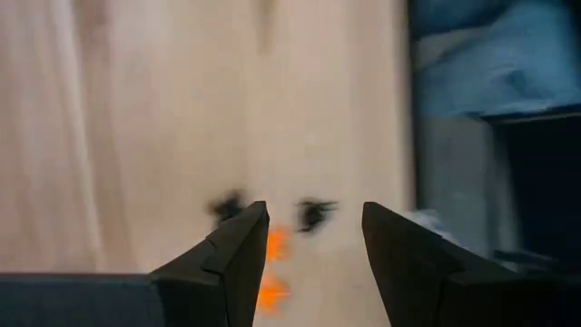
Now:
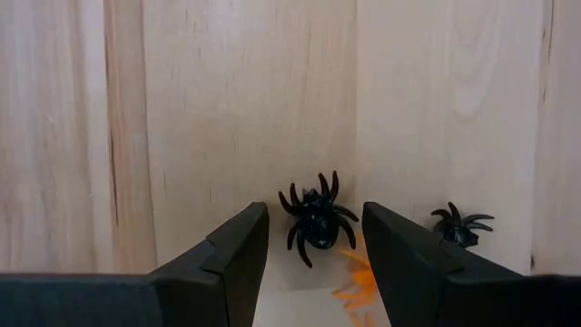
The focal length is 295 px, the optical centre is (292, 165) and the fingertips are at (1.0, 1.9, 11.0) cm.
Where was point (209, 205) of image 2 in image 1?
[165, 208]
